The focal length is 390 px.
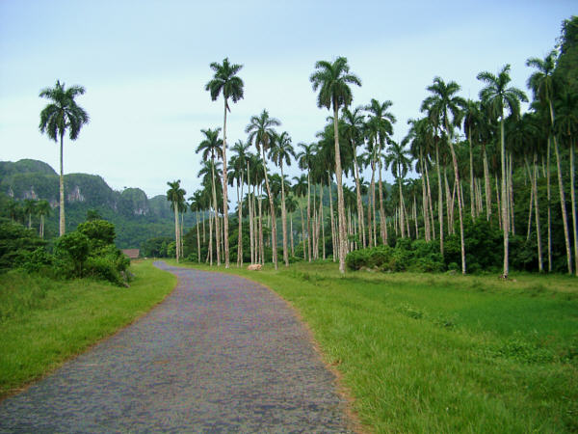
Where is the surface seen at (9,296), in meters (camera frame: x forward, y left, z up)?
(12.99, 9.27, -2.63)

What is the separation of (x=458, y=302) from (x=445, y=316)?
559 centimetres

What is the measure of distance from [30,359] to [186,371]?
8.75 feet

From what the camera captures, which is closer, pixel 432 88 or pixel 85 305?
pixel 85 305

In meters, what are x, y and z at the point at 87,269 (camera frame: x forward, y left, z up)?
(20.41, 10.50, -2.73)

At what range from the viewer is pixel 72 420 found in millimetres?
4242

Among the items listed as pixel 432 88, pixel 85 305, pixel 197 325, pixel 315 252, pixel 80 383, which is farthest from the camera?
pixel 315 252

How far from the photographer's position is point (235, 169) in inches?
2137

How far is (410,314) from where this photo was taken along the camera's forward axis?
13.0 meters

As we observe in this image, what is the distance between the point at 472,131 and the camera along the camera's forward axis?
1610 inches

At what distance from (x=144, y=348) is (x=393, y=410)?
5148 mm

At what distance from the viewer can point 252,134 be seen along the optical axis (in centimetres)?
4647

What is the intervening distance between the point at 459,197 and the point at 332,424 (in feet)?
143

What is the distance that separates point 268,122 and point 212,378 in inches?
1681

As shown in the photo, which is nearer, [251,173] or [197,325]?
[197,325]

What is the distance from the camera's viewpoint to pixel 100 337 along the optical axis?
332 inches

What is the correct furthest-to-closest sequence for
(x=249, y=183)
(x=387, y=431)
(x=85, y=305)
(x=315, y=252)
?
(x=315, y=252) → (x=249, y=183) → (x=85, y=305) → (x=387, y=431)

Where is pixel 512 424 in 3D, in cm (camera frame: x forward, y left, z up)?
(376, -213, -199)

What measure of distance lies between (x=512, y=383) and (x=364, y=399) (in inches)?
97.0

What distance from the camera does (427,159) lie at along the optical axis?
162 ft

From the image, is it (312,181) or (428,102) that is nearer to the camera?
(428,102)

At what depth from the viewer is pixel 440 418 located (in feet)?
12.9

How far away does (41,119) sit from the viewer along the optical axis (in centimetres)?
3250
